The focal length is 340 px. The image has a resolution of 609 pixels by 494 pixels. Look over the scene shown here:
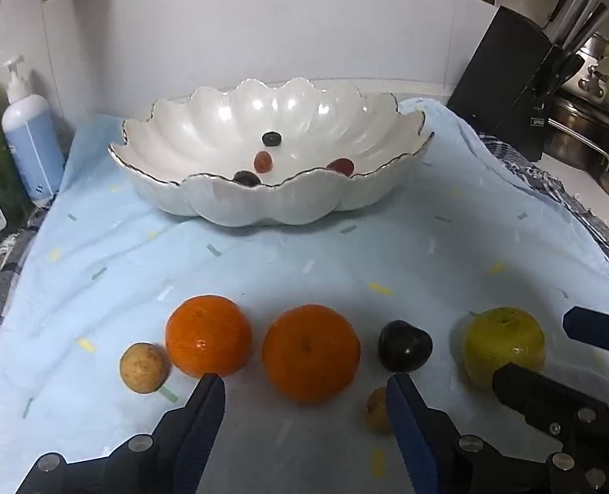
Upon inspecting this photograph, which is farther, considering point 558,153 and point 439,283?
point 558,153

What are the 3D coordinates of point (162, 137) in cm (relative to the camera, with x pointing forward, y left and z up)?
(32.1, 14.9, 12.1)

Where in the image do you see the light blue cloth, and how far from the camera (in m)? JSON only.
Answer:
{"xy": [309, 261], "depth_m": 0.229}

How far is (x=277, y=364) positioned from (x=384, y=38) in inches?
19.27

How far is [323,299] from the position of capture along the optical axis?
0.670ft

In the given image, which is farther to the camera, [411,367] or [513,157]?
[513,157]

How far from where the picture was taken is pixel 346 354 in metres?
0.144

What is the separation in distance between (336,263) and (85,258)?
199 millimetres

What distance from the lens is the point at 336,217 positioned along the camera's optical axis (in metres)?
0.269

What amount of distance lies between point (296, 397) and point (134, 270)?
0.152 meters

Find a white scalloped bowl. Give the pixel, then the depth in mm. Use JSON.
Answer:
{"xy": [179, 131], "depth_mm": 342}

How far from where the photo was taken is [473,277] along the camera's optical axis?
0.724 ft

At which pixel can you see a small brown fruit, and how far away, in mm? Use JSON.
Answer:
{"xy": [144, 367], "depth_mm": 146}

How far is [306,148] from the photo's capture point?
0.359 metres

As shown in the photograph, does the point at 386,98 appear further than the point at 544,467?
Yes

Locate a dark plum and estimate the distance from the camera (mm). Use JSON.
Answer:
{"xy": [404, 348], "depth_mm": 157}

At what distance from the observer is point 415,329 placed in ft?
0.539

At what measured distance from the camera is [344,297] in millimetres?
206

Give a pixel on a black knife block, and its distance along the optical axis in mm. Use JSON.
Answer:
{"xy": [521, 88], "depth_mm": 358}

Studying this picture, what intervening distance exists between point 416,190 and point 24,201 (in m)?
0.432

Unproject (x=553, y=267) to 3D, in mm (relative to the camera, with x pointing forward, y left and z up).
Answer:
(232, -217, -9)

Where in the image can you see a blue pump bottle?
[32, 142]

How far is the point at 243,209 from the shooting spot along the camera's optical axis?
0.207 metres
